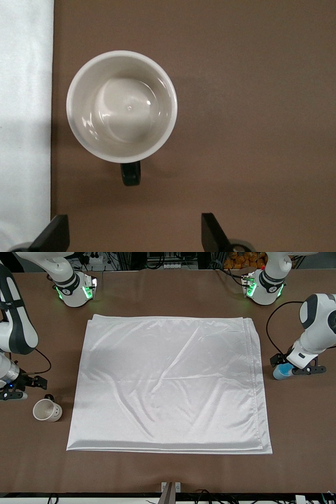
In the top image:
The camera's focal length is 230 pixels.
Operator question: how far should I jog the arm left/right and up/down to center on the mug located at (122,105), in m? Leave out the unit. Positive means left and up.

(+0.023, +0.082)

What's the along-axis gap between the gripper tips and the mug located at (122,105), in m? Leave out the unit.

0.125

